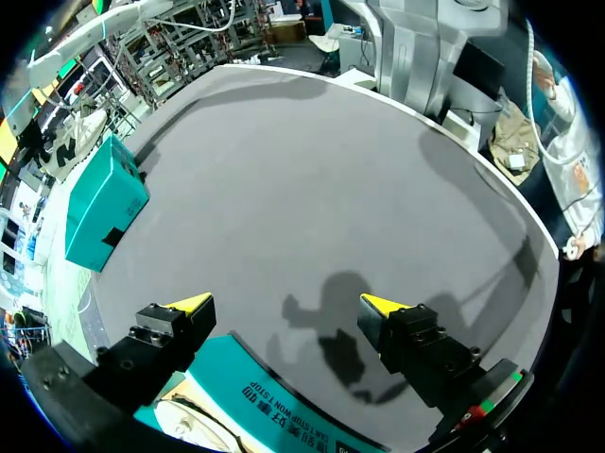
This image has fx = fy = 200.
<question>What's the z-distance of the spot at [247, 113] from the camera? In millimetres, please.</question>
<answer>479</answer>
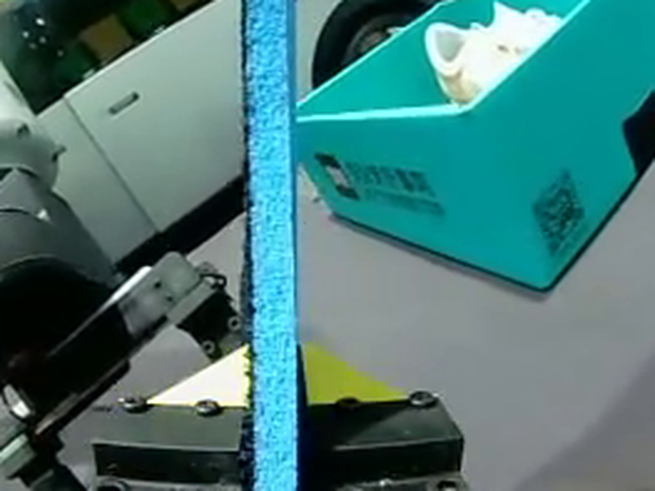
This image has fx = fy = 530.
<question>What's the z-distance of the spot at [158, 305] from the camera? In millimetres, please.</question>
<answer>196</answer>
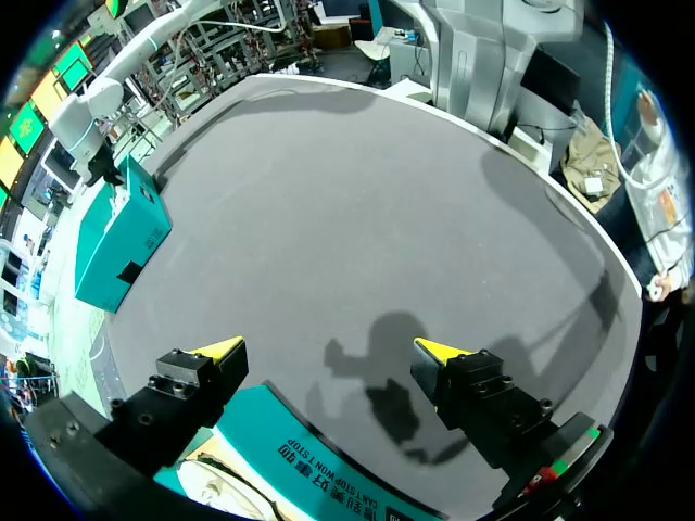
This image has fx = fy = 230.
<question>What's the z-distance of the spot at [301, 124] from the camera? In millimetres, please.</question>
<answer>478</answer>
